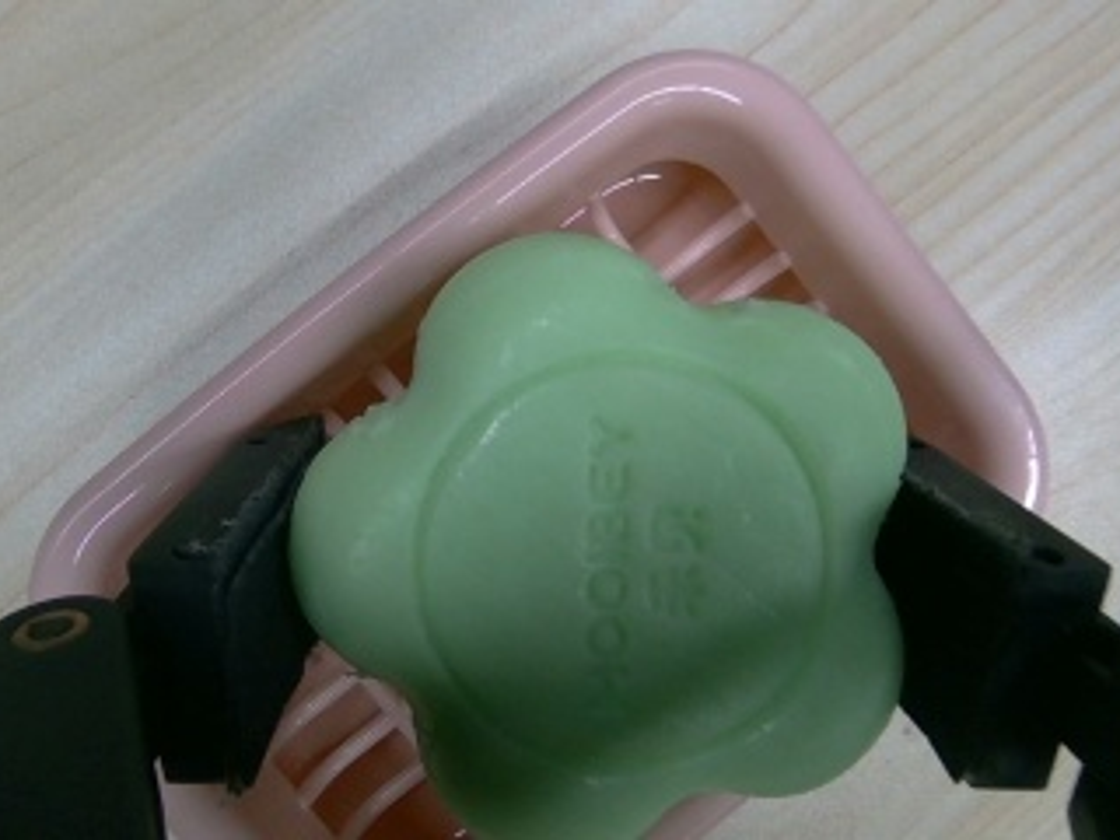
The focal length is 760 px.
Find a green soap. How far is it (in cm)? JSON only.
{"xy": [586, 523], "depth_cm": 7.0}
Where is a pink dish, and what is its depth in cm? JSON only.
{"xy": [684, 166], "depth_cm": 11.3}
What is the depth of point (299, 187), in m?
0.127
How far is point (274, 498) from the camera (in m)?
0.077
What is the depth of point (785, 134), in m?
0.098
